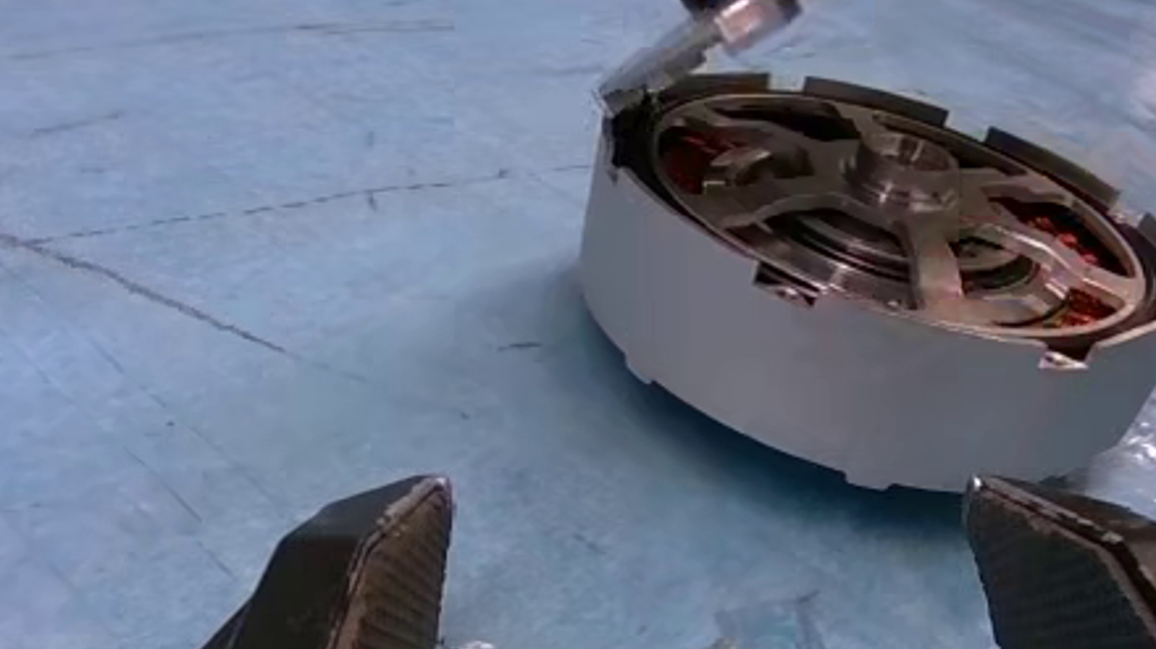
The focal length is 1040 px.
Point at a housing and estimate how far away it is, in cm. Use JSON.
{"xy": [886, 337], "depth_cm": 12.3}
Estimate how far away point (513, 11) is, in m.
0.302
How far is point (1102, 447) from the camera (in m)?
0.152
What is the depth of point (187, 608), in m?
0.111
